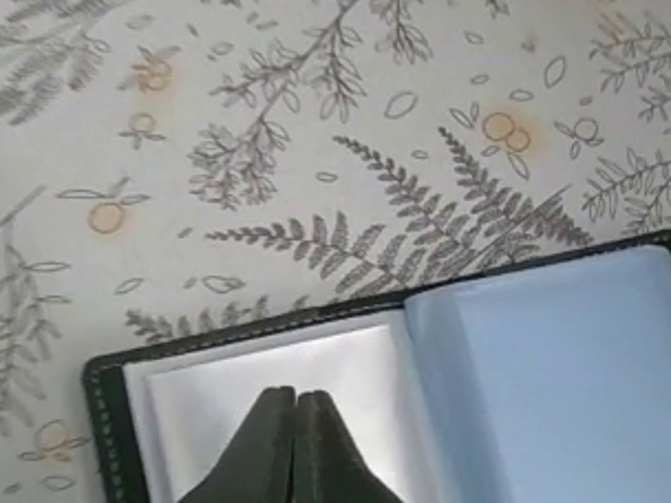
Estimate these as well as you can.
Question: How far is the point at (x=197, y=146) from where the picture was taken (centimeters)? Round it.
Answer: 25

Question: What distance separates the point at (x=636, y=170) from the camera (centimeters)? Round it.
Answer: 26

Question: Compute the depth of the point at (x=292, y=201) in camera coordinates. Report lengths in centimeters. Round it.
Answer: 25

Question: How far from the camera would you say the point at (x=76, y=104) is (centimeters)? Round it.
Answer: 25

